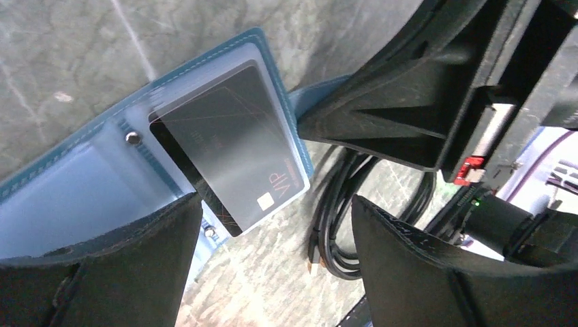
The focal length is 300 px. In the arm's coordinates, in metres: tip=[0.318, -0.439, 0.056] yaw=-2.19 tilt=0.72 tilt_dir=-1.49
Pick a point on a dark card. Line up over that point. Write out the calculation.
Dark card: at (219, 134)
Spot straight below the gripper: (256, 183)
Gap right in the image ≈ -0.019 m
Gap up in the image ≈ 0.033 m
Image right, in the arm's axes = (cos(yaw), sin(yaw)) = (cos(-2.19), sin(-2.19)) = (-0.580, -0.814)
Image up, in the arm's axes = (-sin(yaw), cos(yaw)) = (0.814, -0.580)
Move = gap right * image right + gap up * image up = -0.019 * (-0.580, -0.814) + 0.033 * (0.814, -0.580) = (0.038, -0.004) m
Goal = tip + move = (0.318, -0.439) + (0.038, -0.004) = (0.356, -0.443) m
Distance to move = sqrt(0.038^2 + (-0.004)^2) = 0.038 m
Already lined up (within 0.02 m)? 0.038 >= 0.02, so no
